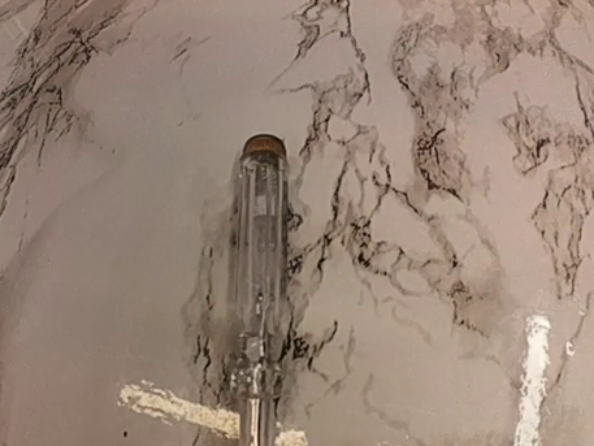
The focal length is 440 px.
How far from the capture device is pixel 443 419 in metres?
0.100

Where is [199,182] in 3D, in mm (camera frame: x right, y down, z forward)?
(-31, -13, 138)

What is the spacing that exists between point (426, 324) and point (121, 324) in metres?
0.087

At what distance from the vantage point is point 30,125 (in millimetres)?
163

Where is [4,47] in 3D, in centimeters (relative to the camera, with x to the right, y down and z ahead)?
(-16.3, -10.4, 19.8)

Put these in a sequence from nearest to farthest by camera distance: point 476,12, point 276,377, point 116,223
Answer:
point 276,377 < point 116,223 < point 476,12

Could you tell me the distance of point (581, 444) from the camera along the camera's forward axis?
0.091 m

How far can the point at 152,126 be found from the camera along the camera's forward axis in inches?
5.97

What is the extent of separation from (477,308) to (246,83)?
4.30 inches

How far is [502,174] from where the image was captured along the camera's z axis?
5.08 inches

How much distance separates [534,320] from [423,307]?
0.033 meters

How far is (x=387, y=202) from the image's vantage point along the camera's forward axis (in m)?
0.129

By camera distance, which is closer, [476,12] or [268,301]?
[268,301]

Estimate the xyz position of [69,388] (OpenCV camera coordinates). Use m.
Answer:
(-0.067, 0.048, 0.112)

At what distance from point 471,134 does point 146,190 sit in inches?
4.29

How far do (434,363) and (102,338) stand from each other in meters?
0.094

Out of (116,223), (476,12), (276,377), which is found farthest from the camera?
(476,12)

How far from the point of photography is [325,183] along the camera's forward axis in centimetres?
13.3

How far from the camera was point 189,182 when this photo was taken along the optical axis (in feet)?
0.455

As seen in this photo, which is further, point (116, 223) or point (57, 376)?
point (116, 223)

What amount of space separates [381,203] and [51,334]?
0.361ft

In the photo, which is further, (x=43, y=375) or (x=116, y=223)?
(x=116, y=223)

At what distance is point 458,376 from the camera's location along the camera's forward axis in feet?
0.342
